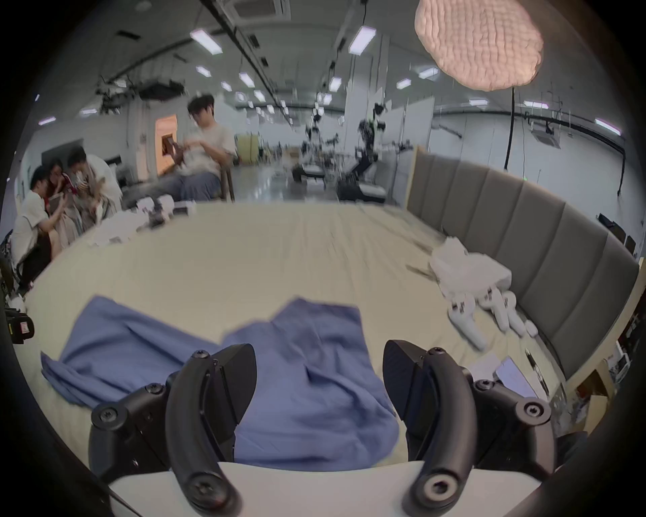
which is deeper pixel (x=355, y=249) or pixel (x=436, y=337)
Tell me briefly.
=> Looks like pixel (x=355, y=249).
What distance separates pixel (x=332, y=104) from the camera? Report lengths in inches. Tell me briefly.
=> It's about 211.5 inches away.
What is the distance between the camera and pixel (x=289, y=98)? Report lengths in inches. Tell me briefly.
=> Roughly 207.4 inches from the viewpoint.
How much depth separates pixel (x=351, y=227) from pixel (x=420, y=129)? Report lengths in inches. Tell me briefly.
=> 54.8 inches, approximately.
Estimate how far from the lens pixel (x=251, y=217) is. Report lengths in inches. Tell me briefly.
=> 28.5 inches or so.
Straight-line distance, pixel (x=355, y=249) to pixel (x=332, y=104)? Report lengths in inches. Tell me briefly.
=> Roughly 287.6 inches in a straight line.
